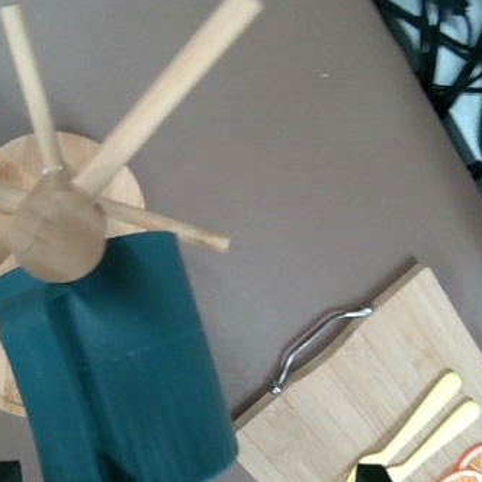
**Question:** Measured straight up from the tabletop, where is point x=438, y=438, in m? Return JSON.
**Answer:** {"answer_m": 0.021}

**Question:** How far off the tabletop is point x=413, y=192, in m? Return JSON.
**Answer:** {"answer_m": 0.000}

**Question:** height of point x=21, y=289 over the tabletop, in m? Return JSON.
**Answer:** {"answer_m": 0.245}

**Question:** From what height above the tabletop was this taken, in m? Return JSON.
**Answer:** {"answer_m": 0.439}

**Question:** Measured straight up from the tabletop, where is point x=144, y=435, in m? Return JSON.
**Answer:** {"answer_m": 0.261}

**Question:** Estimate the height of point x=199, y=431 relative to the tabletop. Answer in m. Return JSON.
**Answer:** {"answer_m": 0.254}

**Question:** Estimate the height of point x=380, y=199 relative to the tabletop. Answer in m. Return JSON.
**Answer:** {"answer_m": 0.000}

